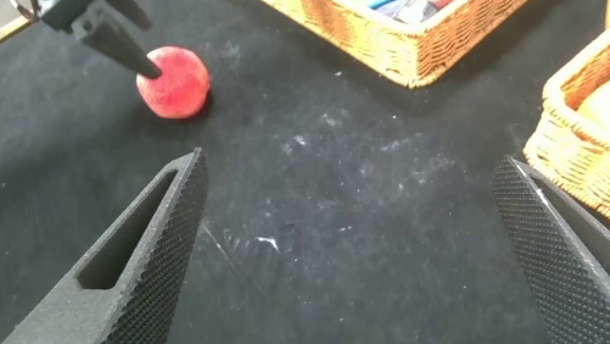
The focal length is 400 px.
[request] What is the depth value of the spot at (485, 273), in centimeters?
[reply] 27 cm
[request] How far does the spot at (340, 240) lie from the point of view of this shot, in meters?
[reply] 0.31 m
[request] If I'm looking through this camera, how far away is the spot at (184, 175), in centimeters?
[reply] 11 cm
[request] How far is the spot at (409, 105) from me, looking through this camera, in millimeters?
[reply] 368 mm
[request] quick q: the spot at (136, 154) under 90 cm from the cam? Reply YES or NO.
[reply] YES
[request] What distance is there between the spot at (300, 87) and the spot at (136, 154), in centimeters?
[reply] 19 cm
